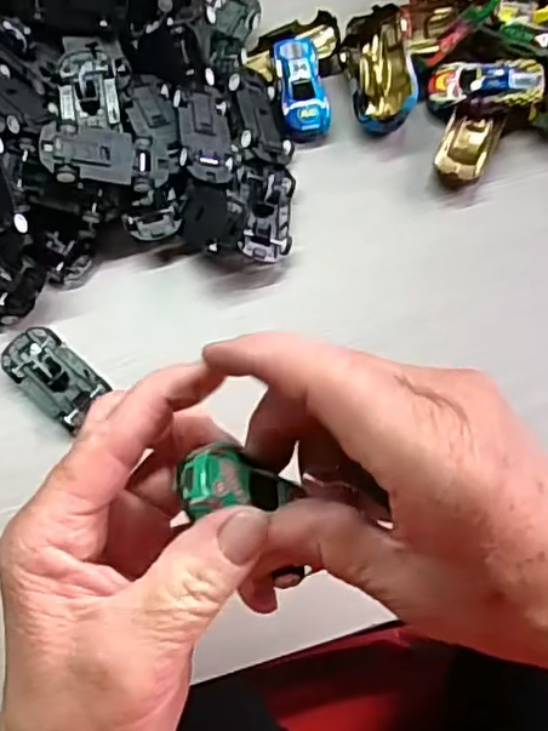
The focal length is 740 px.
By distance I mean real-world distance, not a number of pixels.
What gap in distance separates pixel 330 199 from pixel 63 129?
14.6cm

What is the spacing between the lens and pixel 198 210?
382 mm

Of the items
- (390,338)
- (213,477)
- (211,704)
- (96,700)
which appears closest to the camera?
(96,700)

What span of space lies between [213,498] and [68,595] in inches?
1.96

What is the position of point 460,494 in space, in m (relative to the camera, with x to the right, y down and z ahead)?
(0.045, 0.031, 0.181)

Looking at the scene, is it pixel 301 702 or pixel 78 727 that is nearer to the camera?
pixel 78 727

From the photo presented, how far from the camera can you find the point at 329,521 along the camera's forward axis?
8.49 inches

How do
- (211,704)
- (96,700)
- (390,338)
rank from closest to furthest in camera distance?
(96,700) < (390,338) < (211,704)

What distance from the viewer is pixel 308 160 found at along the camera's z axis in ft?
1.361

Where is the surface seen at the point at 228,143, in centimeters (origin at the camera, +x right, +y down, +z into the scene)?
(-2.5, -12.2, 39.9)

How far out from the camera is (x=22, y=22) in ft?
1.306

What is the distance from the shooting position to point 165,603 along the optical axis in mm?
203

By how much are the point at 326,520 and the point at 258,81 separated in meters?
0.297

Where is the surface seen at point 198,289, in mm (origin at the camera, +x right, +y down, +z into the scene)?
(-40, -41, 389)

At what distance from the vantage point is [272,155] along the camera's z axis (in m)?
0.404

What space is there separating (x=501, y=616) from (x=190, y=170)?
0.271 meters

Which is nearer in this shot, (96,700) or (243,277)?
(96,700)

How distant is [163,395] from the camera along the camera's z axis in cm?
22.4

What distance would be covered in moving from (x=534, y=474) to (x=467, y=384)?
28 millimetres

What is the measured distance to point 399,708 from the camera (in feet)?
1.802

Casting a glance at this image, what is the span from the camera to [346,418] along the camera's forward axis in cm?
19.2

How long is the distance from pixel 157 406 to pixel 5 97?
241 millimetres

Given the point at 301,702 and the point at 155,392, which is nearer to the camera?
the point at 155,392
